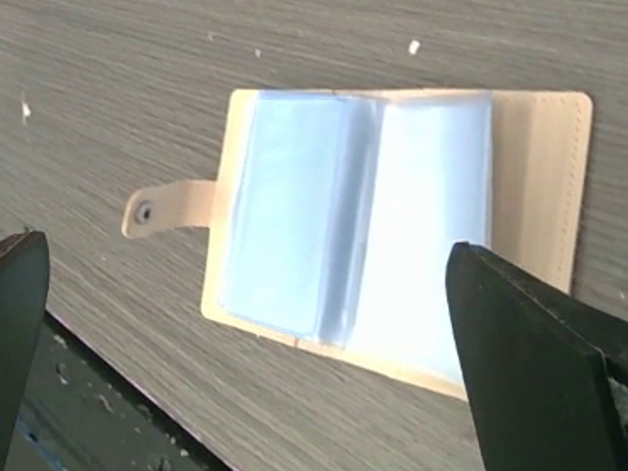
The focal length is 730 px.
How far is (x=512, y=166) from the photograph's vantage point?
249mm

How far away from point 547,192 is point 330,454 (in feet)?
0.422

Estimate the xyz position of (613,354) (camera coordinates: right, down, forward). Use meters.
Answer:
(0.035, 0.014, 0.091)

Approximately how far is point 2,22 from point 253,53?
24.4cm

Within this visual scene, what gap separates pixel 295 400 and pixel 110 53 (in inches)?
8.57

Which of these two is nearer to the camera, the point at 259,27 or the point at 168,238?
the point at 259,27

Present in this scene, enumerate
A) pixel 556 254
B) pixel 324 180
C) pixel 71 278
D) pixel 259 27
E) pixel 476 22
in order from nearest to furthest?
pixel 556 254 < pixel 476 22 < pixel 324 180 < pixel 259 27 < pixel 71 278

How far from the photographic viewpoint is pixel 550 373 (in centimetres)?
10.3

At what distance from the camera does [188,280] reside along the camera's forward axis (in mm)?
343

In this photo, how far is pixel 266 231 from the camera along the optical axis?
0.299 metres

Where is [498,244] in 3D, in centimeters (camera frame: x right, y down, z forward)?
(6.1, 0.3, 25.1)

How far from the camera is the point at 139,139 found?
0.373 meters

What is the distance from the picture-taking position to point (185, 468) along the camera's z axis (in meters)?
0.337

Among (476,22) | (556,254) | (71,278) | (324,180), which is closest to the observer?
(556,254)

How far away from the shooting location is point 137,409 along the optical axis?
361mm

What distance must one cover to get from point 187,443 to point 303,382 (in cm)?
7.7

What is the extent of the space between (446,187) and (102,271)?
212mm

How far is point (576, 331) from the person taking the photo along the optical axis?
0.324ft

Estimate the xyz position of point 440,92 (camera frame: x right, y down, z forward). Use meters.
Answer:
(0.044, -0.050, 0.257)

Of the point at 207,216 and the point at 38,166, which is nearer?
the point at 207,216

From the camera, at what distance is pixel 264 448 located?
31.0 cm

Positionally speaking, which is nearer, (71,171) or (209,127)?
(209,127)

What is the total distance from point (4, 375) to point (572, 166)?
0.595 ft
